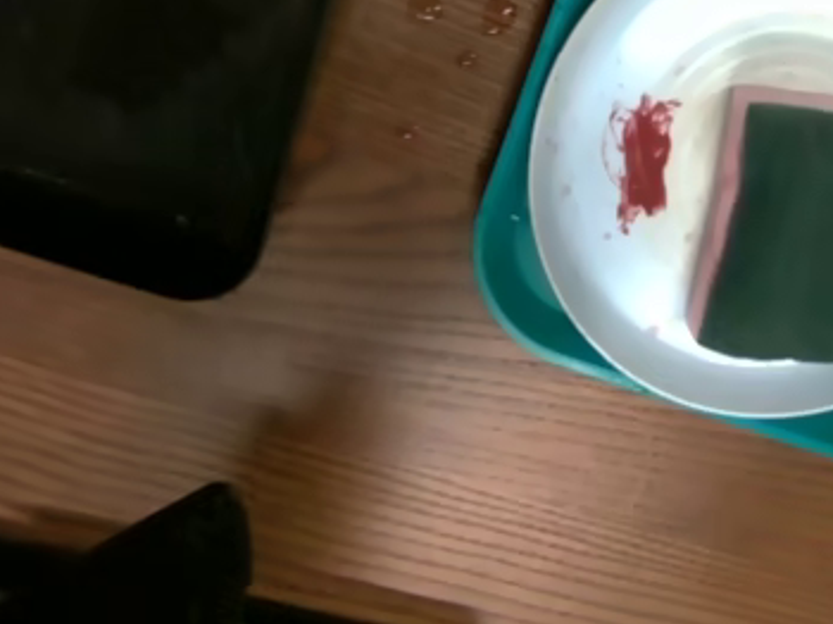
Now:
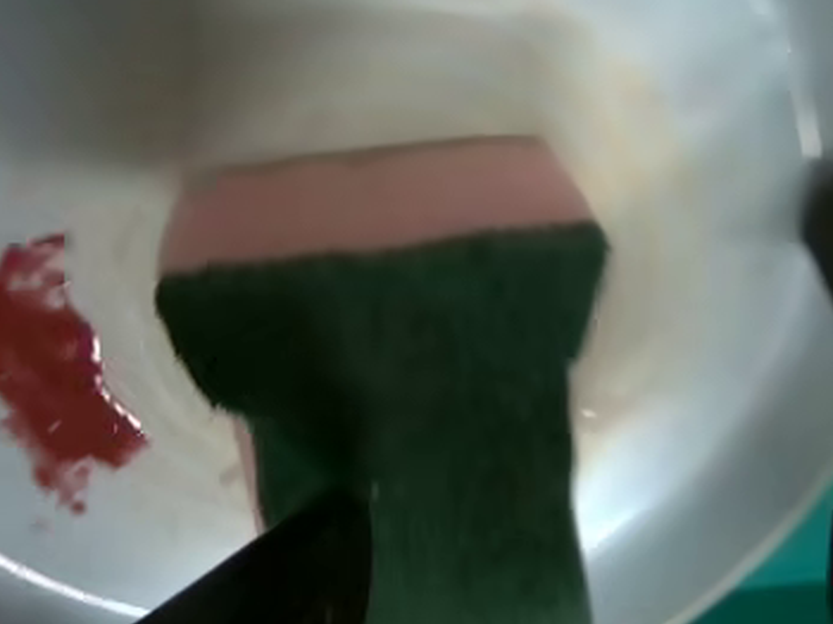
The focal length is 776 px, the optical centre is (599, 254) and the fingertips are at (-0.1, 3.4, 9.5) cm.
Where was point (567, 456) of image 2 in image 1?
out of view
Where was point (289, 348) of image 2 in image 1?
[784, 143]
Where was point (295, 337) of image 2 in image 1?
[788, 139]
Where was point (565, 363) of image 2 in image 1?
out of view
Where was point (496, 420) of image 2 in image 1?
out of view
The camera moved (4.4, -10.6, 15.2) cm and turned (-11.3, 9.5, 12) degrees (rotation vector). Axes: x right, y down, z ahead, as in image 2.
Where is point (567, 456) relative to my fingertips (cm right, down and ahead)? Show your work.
In image 1: out of view, so can't triangulate
Depth ≈ 12.2 cm
Right of the camera = (x − centre x) × depth / focal length = (567 − 599) × 12.2 / 776 = -0.5 cm
Down from the camera = (y − centre y) × depth / focal length = (456 − 254) × 12.2 / 776 = 3.2 cm
From the fingertips = (right, down, depth) − fingertips = (-0.5, 3.2, 12.2) − (-0.1, 3.4, 9.5) = (-0.4, -0.2, 2.7) cm
Between the fingers? no
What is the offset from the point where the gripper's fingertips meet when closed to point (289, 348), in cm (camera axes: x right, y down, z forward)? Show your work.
In image 1: (784, 143)
Lens distortion: small
Without the rotation = (784, 143) rotated by (11.3, -9.5, -12) degrees = (615, -39)
Disparity in y = -39 − 348 = -387 px
Pixels from centre = -39 − 254 = -293 px
Depth = (focal length × move down − pixels from centre × move ahead) / disparity = (776 × (-10.6) − (-293) × 15.2) / (-387) = (-8225.6 − (-4453.6)) / (-387) = -3772 / (-387) = 9.7 cm
Right of the camera = (x − centre x) × depth / focal length = (289 − 599) × 9.7 / 776 = -3.9 cm
Down from the camera = (y − centre y) × depth / focal length = (348 − 254) × 9.7 / 776 = 1.2 cm
From the fingertips = (right, down, depth) − fingertips = (-3.9, 1.2, 9.7) − (-0.1, 3.4, 9.5) = (-3.8, -2.2, 0.2) cm
Between the fingers? no
